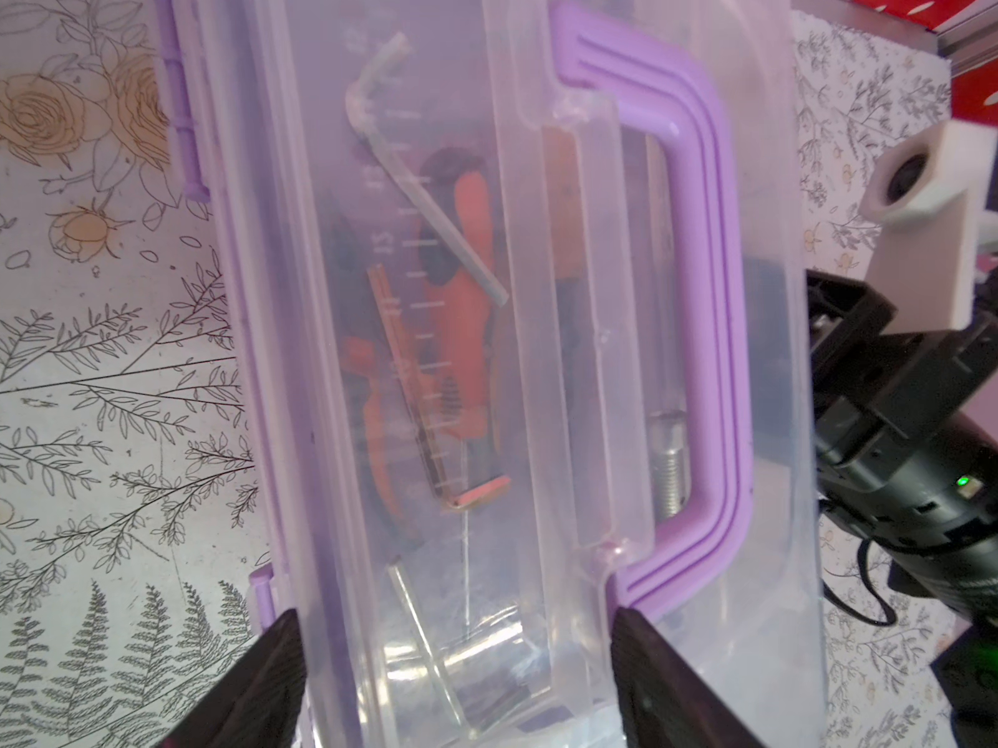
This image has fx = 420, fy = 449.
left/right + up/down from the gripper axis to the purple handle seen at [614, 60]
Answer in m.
0.034 m to the right / 0.107 m up
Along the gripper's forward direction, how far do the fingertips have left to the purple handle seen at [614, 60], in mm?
47 mm
